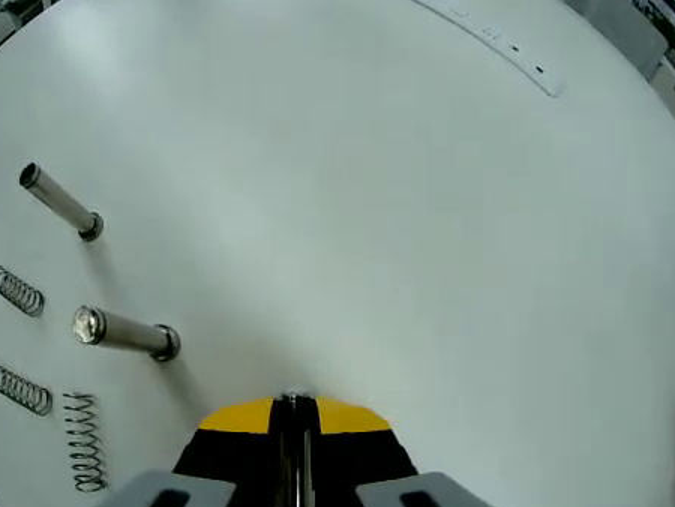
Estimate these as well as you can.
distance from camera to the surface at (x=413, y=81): 19.7 cm
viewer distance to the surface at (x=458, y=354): 13.7 cm
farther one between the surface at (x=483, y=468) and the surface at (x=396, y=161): The surface at (x=396, y=161)
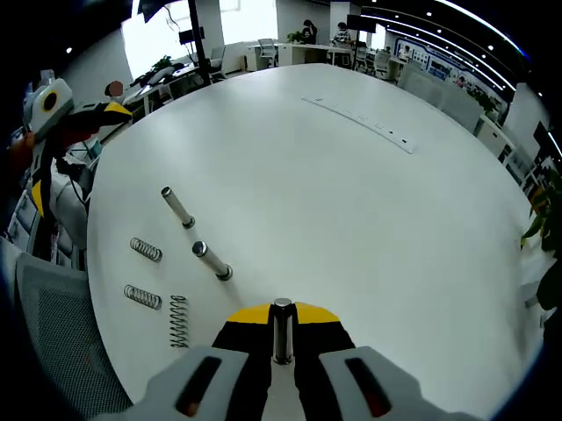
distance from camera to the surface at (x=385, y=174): 23.8 cm
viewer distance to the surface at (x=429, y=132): 34.0 cm
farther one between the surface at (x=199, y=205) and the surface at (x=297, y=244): The surface at (x=199, y=205)
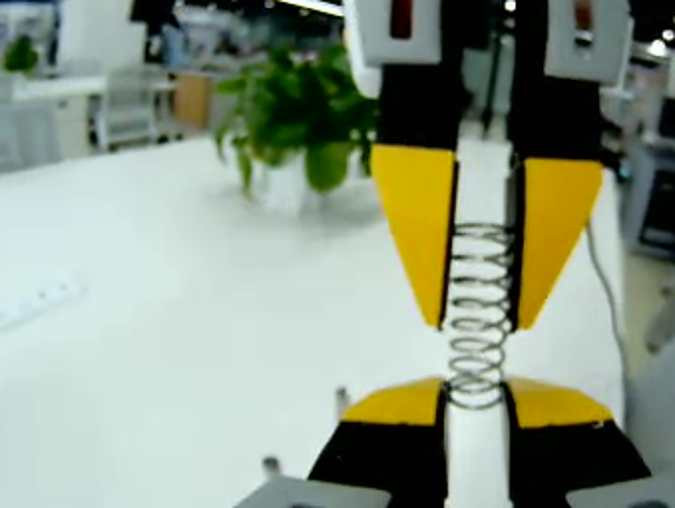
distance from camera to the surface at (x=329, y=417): 34.1 cm
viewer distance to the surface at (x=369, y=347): 43.0 cm
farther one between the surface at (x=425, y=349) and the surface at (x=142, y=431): The surface at (x=425, y=349)
